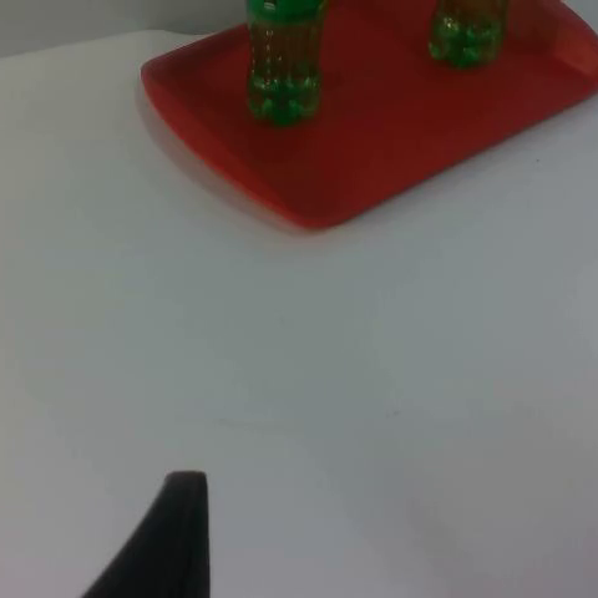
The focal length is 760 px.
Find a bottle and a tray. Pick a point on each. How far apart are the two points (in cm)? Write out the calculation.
Bottle: at (283, 87), depth ≈ 61.2 cm
Tray: at (400, 117), depth ≈ 64.4 cm
Gap in the image plane ≈ 10.2 cm
Depth gap = 64.4 − 61.2 = 3.2 cm
Distance = √(gap in the image plane² + depth gap²) = √(10.2² + 3.2²) = 10.7 cm
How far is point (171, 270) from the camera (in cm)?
54.1
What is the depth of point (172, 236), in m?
0.564
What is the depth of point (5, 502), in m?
0.430
